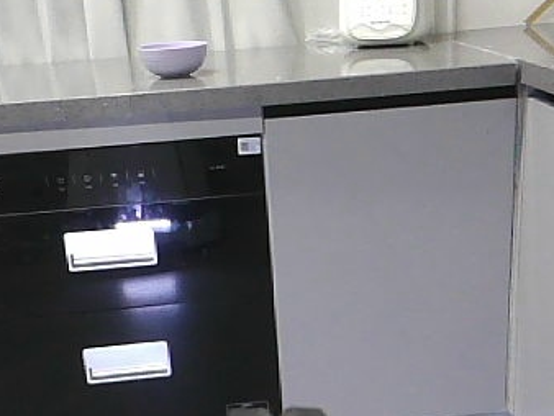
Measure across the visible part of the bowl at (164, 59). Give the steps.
Actual size ≈ 11.5 cm
Endpoints: (141, 59), (204, 59)
Size in the image = 204 − 141 = 63 px
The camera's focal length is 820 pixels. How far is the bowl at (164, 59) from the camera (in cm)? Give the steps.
Depth = focal length × actual size ÷ size in the image = 820 × 11.5 ÷ 63 = 149.7 cm
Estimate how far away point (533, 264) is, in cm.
146.2
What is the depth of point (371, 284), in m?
1.572
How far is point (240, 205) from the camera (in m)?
1.500
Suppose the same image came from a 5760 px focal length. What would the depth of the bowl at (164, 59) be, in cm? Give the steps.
Depth = focal length × actual size ÷ size in the image = 5760 × 11.5 ÷ 63 = 1051.4 cm
